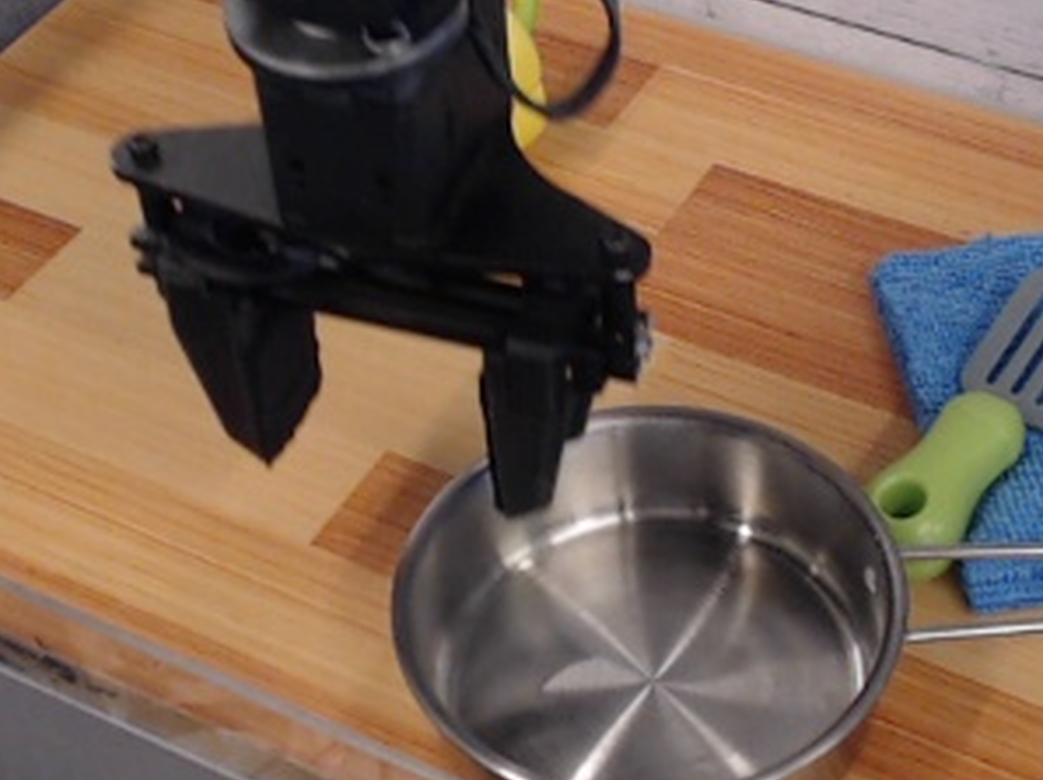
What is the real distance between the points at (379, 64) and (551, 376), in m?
0.069
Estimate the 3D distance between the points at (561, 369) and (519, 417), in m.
0.015
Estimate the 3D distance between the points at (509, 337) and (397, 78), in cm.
5.7
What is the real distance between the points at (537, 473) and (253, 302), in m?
0.064
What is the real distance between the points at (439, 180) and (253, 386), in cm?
6.8
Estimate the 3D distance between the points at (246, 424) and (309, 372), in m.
0.024
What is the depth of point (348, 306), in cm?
39.9
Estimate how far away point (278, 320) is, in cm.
42.0
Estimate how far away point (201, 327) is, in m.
0.402
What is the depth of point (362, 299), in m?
0.396
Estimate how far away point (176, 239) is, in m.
0.397
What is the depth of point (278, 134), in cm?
36.3
